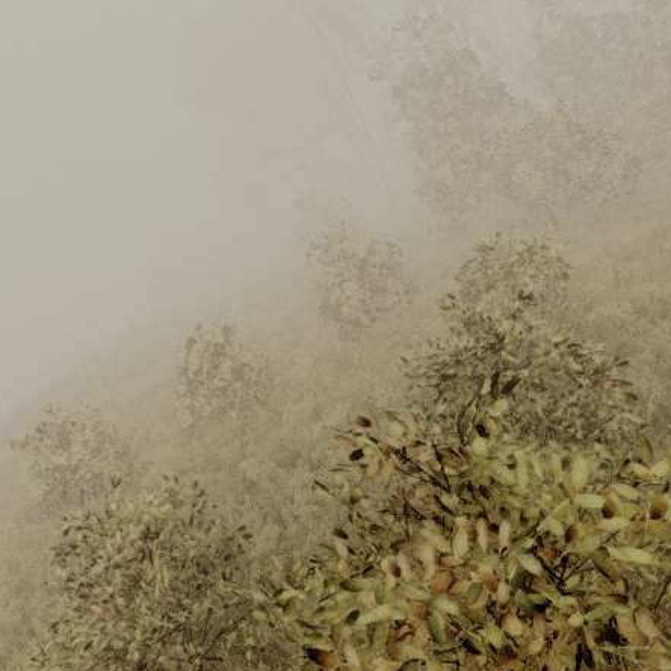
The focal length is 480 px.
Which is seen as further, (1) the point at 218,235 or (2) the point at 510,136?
(1) the point at 218,235

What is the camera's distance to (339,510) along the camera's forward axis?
667 centimetres

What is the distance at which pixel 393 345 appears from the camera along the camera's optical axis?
10.9 metres

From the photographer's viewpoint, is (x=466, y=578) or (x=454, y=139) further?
(x=454, y=139)

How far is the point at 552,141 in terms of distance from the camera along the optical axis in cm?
1257

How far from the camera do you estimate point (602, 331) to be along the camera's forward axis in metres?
8.45

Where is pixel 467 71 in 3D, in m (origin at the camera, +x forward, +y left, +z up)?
(12.63, -3.31, 6.80)

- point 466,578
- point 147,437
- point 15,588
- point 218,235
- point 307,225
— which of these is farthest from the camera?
point 218,235

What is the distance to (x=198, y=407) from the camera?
10134mm

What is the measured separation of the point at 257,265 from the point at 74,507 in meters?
15.1

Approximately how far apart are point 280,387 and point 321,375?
1455mm

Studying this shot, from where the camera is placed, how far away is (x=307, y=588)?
337 cm

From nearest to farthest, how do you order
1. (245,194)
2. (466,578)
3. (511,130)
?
(466,578)
(511,130)
(245,194)

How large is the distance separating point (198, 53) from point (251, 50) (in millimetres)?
3544

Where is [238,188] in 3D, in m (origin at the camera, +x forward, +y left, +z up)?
(31.00, 6.56, 9.79)

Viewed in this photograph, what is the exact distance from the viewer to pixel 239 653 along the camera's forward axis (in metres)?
5.55

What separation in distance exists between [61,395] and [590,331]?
14.8m

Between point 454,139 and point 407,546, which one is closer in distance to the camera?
point 407,546

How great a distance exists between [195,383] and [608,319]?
24.9ft

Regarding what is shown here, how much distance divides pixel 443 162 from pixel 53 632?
14.3 m

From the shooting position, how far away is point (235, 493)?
7.77 meters

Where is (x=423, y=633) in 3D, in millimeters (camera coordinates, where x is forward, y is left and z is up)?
(2297, -379, -1335)

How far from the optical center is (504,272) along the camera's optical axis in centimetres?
853
